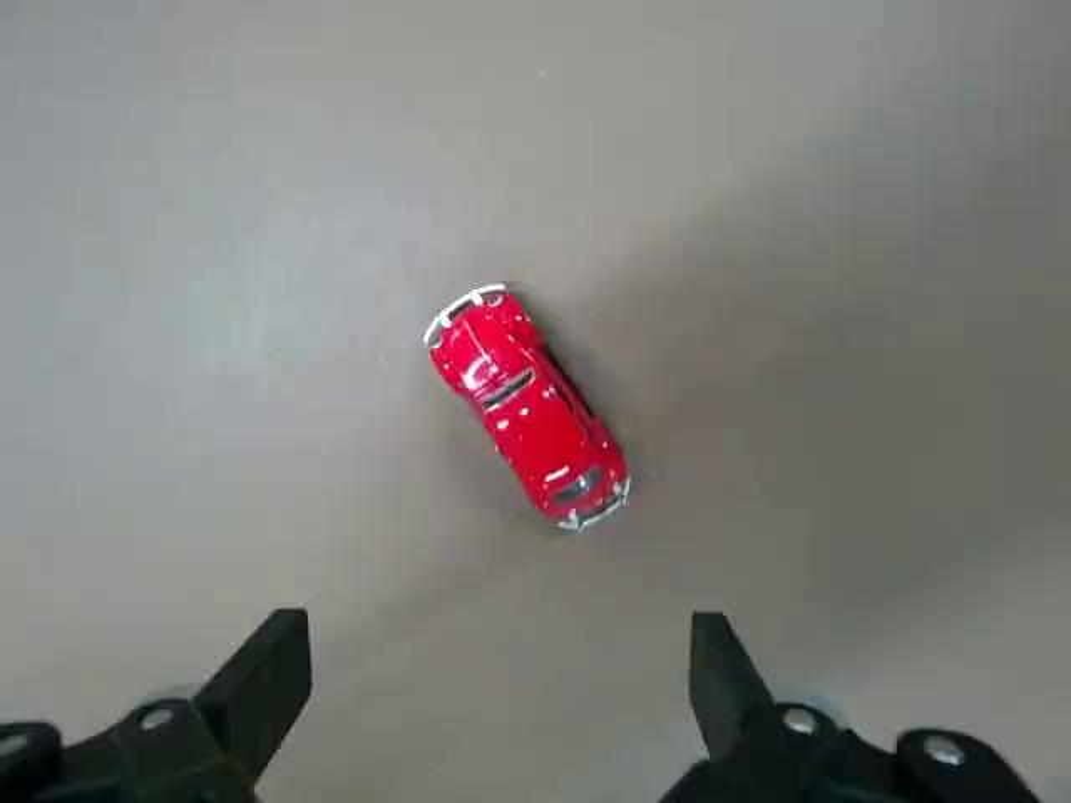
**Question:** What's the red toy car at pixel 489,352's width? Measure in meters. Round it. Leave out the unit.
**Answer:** 0.04

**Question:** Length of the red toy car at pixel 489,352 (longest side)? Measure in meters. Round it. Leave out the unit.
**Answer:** 0.12

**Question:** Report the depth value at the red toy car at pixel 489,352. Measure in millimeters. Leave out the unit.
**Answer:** 270

